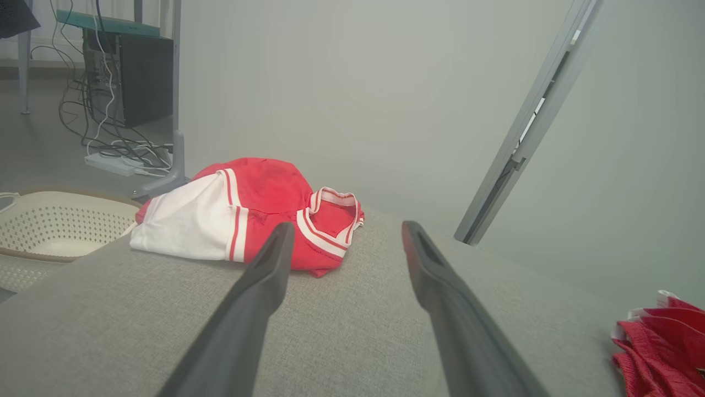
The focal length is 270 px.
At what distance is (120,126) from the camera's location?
52.29 inches

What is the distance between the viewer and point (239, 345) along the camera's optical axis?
61 millimetres

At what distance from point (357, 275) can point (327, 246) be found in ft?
0.15

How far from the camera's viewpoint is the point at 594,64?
522 mm

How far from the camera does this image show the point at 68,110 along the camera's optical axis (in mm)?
1275

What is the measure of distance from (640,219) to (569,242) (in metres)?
0.15

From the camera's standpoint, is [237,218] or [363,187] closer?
[237,218]

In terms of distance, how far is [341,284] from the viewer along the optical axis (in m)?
0.28

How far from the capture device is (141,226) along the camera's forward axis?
27.0cm

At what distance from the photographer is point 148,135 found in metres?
1.35

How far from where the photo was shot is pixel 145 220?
11.05 inches

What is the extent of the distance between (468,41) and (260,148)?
0.61 m

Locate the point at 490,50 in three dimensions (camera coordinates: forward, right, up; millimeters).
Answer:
(562, 293, 344)

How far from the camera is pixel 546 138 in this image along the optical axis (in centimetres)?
59.8

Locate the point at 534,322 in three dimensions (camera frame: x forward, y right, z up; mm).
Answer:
(305, 209, -127)

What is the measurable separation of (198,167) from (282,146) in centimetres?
34.9

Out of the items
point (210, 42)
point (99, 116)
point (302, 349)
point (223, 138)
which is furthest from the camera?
point (99, 116)

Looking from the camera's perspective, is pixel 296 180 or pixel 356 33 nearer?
pixel 296 180

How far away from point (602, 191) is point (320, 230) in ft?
2.21

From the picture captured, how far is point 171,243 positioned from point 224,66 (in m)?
0.68

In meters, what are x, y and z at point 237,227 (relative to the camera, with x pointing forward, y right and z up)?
(0.272, -0.116, -0.016)

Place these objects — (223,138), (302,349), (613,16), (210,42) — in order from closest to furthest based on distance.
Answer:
(302,349) < (613,16) < (210,42) < (223,138)

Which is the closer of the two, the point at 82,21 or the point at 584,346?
the point at 584,346
